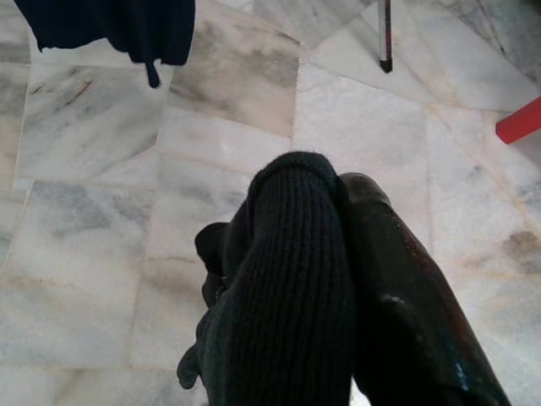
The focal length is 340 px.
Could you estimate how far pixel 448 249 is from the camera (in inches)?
28.33

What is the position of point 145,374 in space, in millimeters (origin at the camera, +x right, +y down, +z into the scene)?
(-220, 306, 604)

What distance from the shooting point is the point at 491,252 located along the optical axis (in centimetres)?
72.3

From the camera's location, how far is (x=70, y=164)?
0.74 m

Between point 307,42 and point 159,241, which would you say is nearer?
point 159,241

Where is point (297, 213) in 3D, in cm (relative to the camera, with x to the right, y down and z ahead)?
(0.5, 0.2, 6.4)

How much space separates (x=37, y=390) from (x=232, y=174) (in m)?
0.52

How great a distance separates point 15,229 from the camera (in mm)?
683

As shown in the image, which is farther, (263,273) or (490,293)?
(490,293)

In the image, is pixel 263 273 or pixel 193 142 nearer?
pixel 263 273

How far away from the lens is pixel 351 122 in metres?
0.81

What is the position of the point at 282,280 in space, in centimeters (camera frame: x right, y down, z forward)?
(0.2, 1.3, 5.7)

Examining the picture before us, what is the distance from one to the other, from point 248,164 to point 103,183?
311 millimetres

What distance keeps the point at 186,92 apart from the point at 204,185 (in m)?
0.25

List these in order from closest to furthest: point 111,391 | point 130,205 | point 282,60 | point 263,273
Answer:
point 263,273 → point 111,391 → point 130,205 → point 282,60

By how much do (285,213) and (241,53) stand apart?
88.0 centimetres

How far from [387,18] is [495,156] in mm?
410

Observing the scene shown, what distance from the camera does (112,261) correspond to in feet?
2.19

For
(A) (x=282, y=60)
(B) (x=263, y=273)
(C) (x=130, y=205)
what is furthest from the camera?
(A) (x=282, y=60)

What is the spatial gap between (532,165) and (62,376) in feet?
3.52

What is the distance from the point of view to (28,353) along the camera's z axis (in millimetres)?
608

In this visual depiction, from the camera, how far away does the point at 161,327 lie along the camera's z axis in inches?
24.85

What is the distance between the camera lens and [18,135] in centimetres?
76.4
